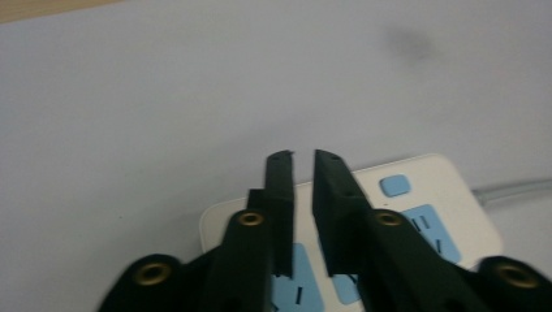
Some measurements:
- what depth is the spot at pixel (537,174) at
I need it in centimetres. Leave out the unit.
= 23.2
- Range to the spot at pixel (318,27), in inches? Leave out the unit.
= 11.1
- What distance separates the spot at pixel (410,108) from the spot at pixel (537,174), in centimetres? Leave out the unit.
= 11.4
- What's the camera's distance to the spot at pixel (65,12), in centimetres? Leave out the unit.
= 24.6
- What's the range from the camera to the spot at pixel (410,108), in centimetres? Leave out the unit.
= 24.8
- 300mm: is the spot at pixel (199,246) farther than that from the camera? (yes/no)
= No
